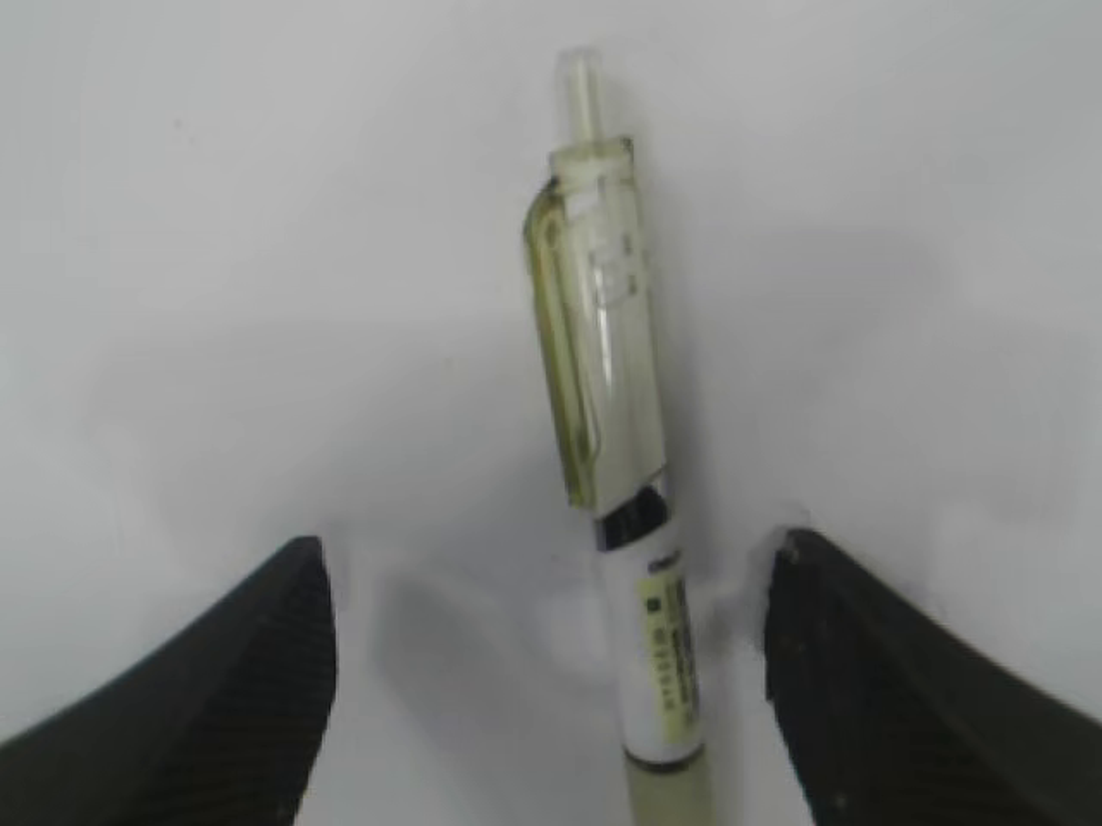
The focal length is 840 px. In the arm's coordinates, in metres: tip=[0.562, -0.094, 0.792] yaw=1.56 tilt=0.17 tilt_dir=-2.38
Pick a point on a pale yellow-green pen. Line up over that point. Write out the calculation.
Pale yellow-green pen: pixel (619, 446)
Spot straight below the gripper: (548, 542)
Gap right in the picture ≈ 0.010 m
Gap up in the picture ≈ 0.019 m
Picture right, in the arm's axes = (cos(yaw), sin(yaw)) = (cos(1.56), sin(1.56)) = (0.011, 1.000)
Picture up, in the arm's axes = (-sin(yaw), cos(yaw)) = (-1.000, 0.011)
Move = gap right × picture right + gap up × picture up = 0.010 × (0.011, 1.000) + 0.019 × (-1.000, 0.011) = (-0.019, 0.010) m
Target = tip + move = (0.562, -0.094) + (-0.019, 0.010) = (0.543, -0.084) m
Distance to move = √((-0.019)² + 0.010²) = 0.021 m
Lined up before the move (within 0.02 m)? 0.021 ≥ 0.02, so no
